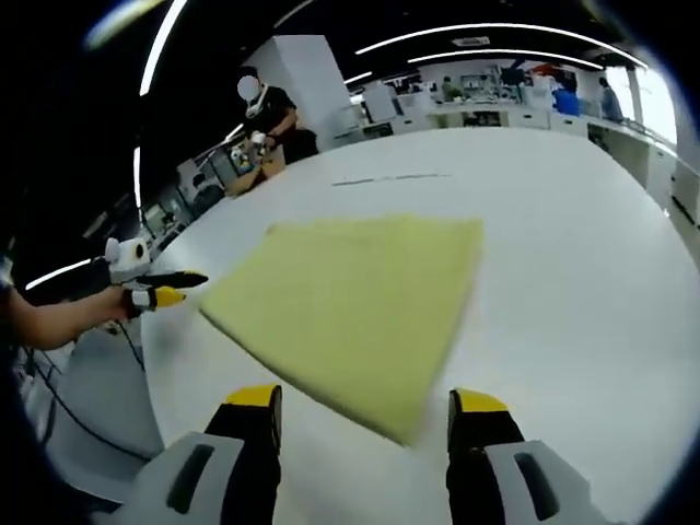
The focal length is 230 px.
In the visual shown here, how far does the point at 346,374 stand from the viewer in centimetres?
15.5

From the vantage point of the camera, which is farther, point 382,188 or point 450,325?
point 382,188

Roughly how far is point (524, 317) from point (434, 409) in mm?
92

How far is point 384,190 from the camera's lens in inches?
15.32

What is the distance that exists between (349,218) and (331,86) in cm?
324.5

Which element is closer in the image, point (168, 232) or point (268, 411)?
point (268, 411)

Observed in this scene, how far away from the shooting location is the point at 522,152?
1.215 feet

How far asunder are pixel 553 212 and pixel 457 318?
20.5 cm

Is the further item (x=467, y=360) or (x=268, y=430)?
(x=467, y=360)

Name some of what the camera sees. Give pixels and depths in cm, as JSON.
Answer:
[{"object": "person", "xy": [268, 109], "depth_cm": 111.9}]

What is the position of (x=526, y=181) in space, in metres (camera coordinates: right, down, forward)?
(0.262, -0.161, 0.273)

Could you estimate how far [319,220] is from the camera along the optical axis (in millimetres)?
377

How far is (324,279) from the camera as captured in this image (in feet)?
0.805

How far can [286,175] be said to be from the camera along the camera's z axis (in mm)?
979

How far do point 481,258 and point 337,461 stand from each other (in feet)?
0.654

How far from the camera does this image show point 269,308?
9.51 inches

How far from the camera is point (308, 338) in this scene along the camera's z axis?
0.631 feet

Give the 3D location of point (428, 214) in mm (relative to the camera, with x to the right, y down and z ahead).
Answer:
(86, -87, 280)
